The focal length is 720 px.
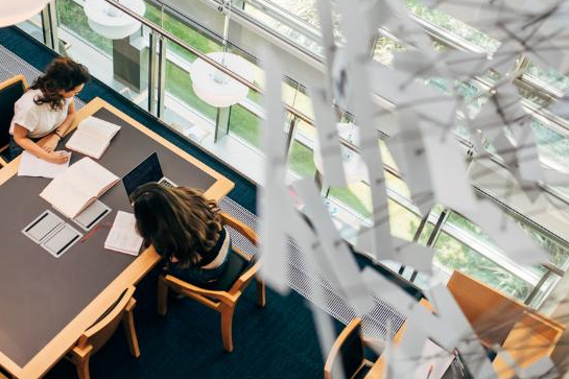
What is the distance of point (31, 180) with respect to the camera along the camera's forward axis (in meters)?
4.58

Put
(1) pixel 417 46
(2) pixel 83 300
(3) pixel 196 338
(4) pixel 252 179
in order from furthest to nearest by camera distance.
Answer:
(4) pixel 252 179 > (3) pixel 196 338 > (2) pixel 83 300 > (1) pixel 417 46

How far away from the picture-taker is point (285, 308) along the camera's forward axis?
5.28 metres

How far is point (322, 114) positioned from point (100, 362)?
13.7 feet

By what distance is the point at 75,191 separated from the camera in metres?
4.55

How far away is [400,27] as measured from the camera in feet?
3.20

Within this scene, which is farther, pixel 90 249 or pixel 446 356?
pixel 90 249

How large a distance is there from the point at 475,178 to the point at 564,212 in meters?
0.24

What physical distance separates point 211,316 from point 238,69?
203cm

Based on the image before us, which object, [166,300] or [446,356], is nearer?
[446,356]

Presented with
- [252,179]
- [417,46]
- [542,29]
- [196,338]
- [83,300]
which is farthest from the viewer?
[252,179]

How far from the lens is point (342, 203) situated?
5.38 metres

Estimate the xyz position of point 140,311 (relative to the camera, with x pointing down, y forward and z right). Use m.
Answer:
(0.85, 5.07, -1.01)

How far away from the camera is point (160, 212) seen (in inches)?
162

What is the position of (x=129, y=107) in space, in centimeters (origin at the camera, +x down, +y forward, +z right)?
(-71, 621, -133)

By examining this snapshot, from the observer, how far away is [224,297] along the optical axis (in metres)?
4.45

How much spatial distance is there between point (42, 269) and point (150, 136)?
48.7 inches

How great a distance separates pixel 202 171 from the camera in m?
4.86

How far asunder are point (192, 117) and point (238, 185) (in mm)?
722

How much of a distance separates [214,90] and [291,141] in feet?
2.70

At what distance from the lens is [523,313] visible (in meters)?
1.34

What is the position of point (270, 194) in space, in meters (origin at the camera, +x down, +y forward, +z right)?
(0.01, 0.92, -0.02)

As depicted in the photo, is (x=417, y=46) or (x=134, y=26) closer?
(x=417, y=46)
